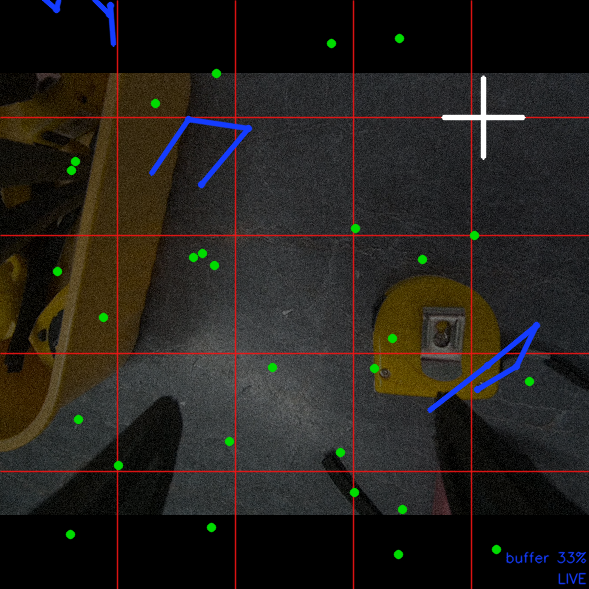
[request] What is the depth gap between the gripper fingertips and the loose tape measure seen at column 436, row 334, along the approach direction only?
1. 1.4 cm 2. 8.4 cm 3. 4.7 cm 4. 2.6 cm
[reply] 3
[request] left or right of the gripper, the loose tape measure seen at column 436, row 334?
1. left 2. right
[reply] 2
